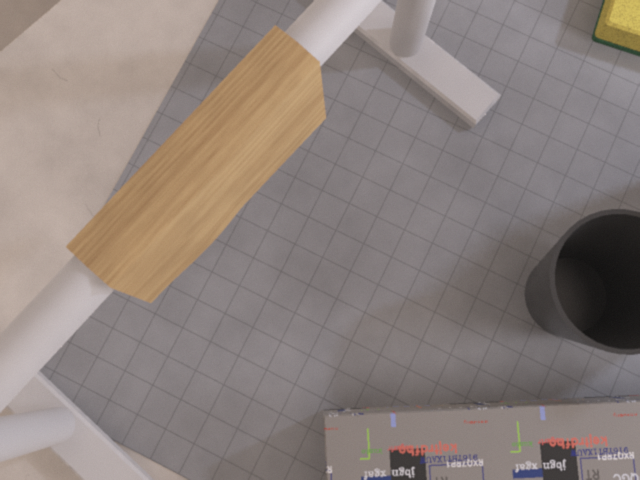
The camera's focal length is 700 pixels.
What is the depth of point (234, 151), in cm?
32.4
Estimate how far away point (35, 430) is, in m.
0.41
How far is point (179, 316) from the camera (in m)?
0.50
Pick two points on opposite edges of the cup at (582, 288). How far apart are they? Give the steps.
Actual size ≈ 7.3 cm
Edge pixels: (582, 218), (582, 343)
Size in the image = 343 − 218 = 125 px
